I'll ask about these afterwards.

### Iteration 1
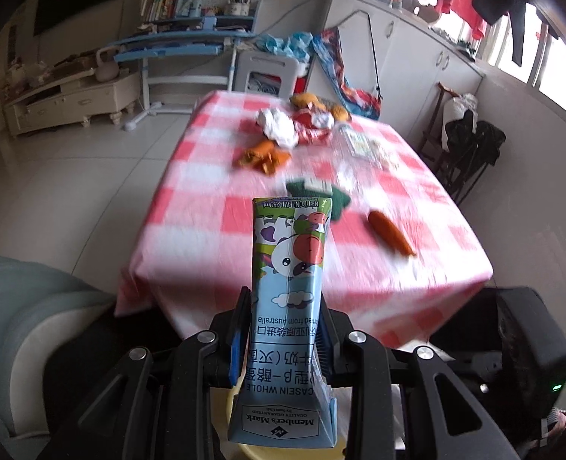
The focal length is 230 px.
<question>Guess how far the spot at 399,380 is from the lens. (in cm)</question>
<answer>It's about 6 cm away.</answer>

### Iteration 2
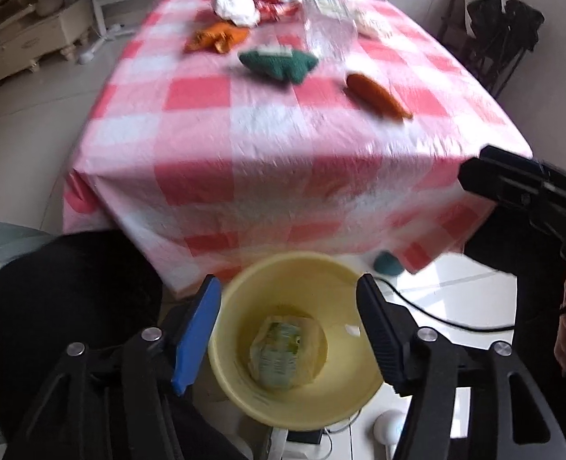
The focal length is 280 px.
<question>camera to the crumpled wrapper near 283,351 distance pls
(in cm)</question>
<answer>It's 48 cm away.</answer>
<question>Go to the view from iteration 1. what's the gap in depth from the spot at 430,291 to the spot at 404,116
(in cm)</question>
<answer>Approximately 106 cm.</answer>

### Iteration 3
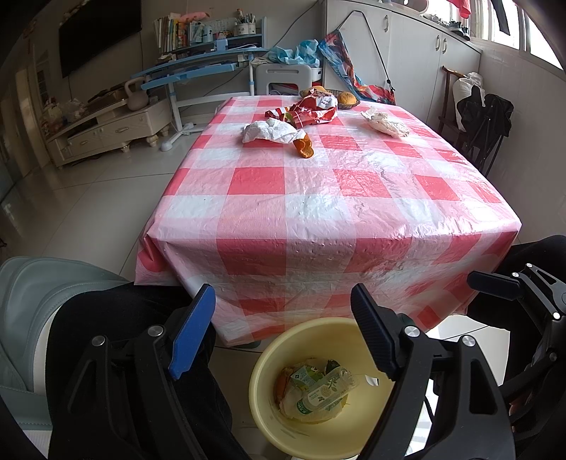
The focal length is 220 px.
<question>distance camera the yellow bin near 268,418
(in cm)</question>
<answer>I'd estimate 23 cm.</answer>
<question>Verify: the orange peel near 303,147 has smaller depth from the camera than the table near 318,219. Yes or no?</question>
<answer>No.</answer>

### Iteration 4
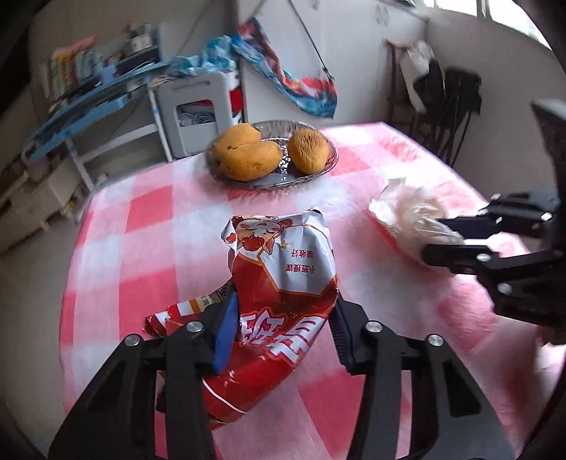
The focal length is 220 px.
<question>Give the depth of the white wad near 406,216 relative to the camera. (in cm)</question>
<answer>Depth: 15 cm.</answer>
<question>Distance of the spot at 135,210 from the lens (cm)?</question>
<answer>About 20 cm.</answer>
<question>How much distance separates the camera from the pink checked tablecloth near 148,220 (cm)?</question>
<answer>Depth: 19 cm.</answer>
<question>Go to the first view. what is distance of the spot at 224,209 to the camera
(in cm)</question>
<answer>23 cm, roughly.</answer>
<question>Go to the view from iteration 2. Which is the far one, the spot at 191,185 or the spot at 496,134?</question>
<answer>The spot at 496,134, by depth.</answer>
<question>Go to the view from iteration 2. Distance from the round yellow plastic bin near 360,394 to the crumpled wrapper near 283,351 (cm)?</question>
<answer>About 22 cm, straight-line.</answer>
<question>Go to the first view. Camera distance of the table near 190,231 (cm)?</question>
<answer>20 cm.</answer>
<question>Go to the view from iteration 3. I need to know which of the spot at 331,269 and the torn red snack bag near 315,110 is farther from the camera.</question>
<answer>The farther one is the torn red snack bag near 315,110.</answer>
